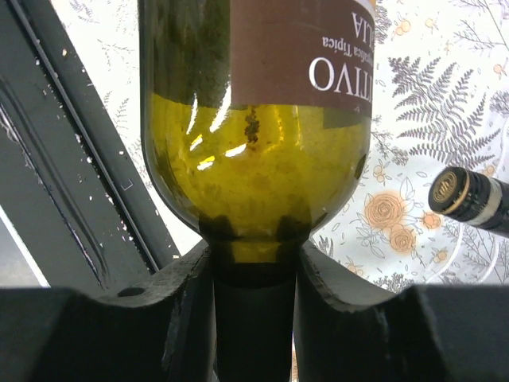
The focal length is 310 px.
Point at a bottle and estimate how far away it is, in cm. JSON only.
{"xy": [464, 195], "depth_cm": 16.3}
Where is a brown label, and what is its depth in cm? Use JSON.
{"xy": [303, 52], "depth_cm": 7.0}
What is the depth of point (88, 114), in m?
0.35
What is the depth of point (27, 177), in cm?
34.9
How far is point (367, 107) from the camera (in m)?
0.09
